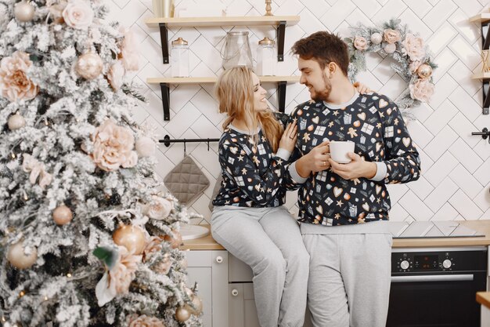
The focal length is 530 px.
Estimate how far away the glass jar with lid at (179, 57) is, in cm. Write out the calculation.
Edge pixels: (179, 37), (179, 77)
Real size ≈ 19.8 cm
Apparent size = 77 - 37 = 40 px
Distance = focal length · real size / apparent size = 530 · 19.8 / 40 = 262.4 cm
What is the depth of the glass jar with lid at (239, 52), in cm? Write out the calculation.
Edge pixels: (237, 31), (237, 66)
Real size ≈ 17.3 cm
Apparent size = 66 - 31 = 35 px
Distance = focal length · real size / apparent size = 530 · 17.3 / 35 = 262.0 cm
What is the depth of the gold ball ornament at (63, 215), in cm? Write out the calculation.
Edge pixels: (62, 204), (62, 225)
Real size ≈ 5.4 cm
Apparent size = 225 - 204 = 21 px
Distance = focal length · real size / apparent size = 530 · 5.4 / 21 = 136.3 cm
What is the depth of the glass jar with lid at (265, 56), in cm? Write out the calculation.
Edge pixels: (266, 36), (266, 75)
Real size ≈ 19.0 cm
Apparent size = 75 - 36 = 39 px
Distance = focal length · real size / apparent size = 530 · 19.0 / 39 = 258.2 cm
